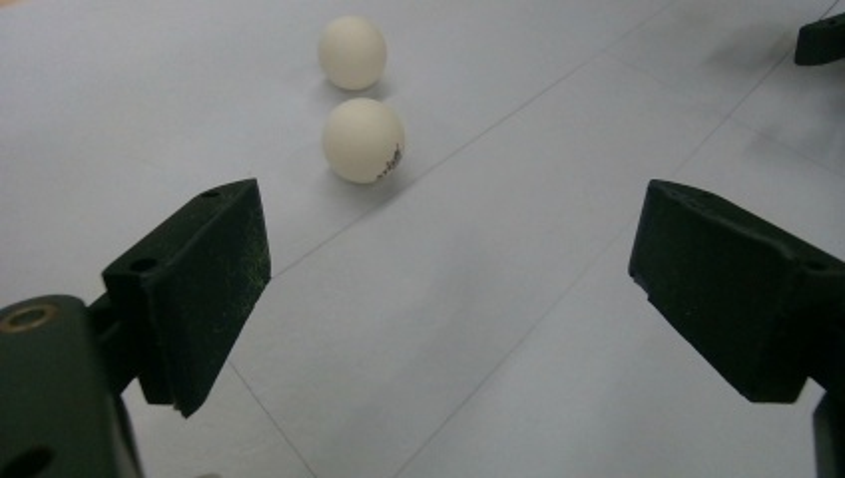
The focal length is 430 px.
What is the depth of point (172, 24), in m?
0.29
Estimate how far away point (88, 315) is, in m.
0.06
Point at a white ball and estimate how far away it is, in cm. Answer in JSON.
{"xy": [361, 132], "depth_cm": 19.5}
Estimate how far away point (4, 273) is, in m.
0.18
